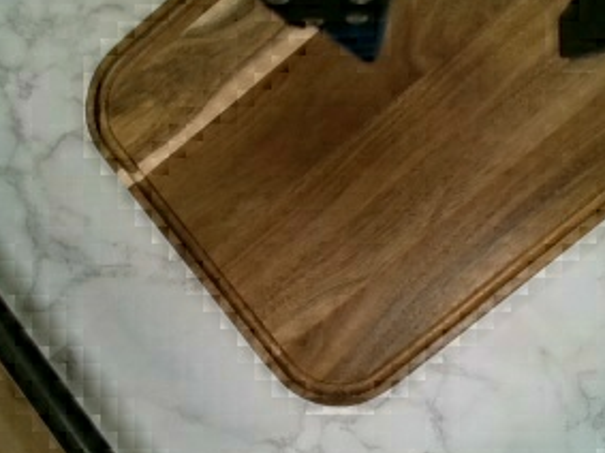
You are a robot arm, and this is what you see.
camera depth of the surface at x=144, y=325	0.482 meters.
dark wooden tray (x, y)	x=413, y=195
